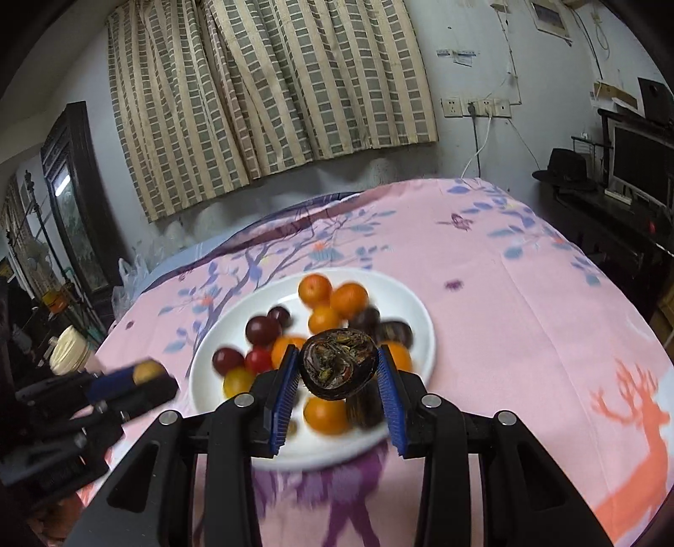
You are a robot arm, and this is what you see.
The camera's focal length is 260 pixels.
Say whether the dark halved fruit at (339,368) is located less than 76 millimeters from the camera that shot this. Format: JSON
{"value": false}
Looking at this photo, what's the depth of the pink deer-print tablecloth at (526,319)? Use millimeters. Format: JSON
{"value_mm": 222}
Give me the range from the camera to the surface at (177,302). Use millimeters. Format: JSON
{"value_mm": 452}
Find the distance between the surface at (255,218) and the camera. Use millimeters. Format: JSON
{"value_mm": 1154}
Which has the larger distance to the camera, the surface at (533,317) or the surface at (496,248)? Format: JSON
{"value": "surface at (496,248)"}
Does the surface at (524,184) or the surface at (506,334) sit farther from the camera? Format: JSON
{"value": "surface at (524,184)"}
